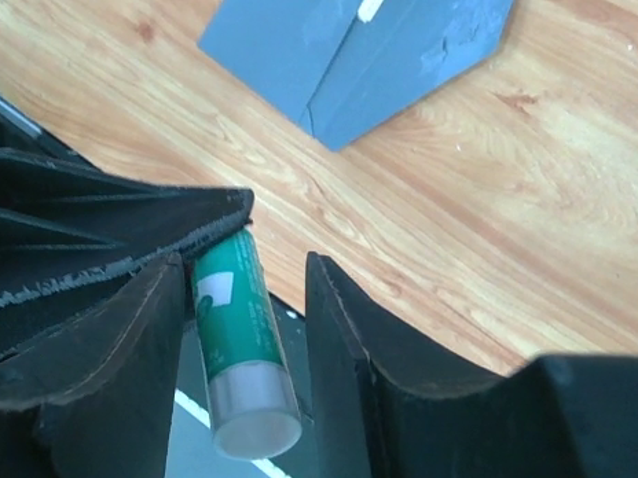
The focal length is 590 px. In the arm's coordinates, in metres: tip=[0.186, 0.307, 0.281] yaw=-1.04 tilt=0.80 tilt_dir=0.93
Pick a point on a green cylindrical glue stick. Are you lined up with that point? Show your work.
Green cylindrical glue stick: pixel (255, 414)
Going straight down, the gripper lands at: (219, 268)
Offset right in the image: about 0.021 m
Offset up in the image: about -0.020 m
Image right, in the arm's axes = (cos(yaw), sin(yaw)) = (cos(-1.04), sin(-1.04)) = (0.506, -0.862)
Image up, in the arm's axes = (-sin(yaw), cos(yaw)) = (0.862, 0.506)
Move = offset right * image right + offset up * image up = 0.021 * (0.506, -0.862) + (-0.020) * (0.862, 0.506) = (-0.007, -0.028) m
Target = tip + move = (0.186, 0.307) + (-0.007, -0.028) = (0.179, 0.279) m
Length of the move = sqrt((-0.007)^2 + (-0.028)^2) = 0.029 m
Lined up (within 0.02 m)? 0.029 >= 0.02, so no
